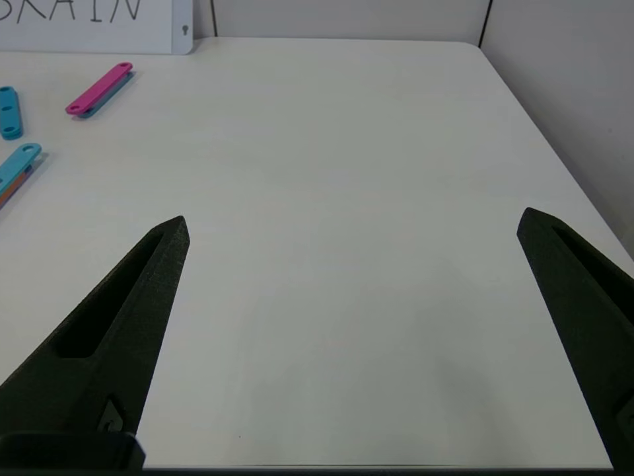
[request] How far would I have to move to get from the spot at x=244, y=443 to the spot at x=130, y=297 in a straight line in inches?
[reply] 5.9 inches.
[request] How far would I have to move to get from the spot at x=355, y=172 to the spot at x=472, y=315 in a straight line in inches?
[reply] 6.8 inches.
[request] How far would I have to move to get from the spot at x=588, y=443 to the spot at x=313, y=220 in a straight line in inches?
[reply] 8.8 inches.
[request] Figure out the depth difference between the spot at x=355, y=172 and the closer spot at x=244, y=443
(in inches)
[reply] 7.1 inches.
